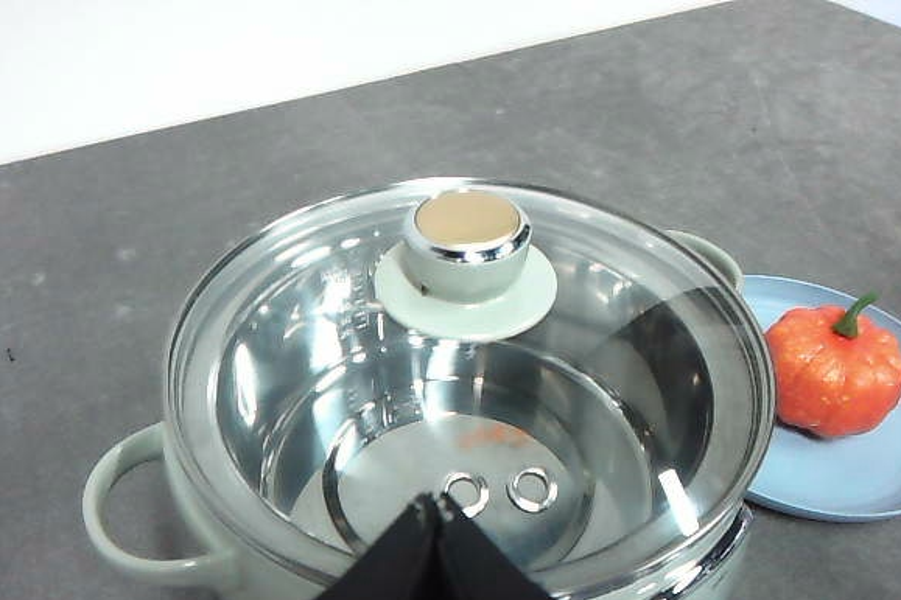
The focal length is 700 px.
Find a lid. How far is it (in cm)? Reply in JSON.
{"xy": [596, 428], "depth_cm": 36.2}
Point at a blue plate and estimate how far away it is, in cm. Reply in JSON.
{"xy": [855, 477], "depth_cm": 40.0}
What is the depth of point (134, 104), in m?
0.686
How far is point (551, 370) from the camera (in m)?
0.370
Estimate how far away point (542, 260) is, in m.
0.265
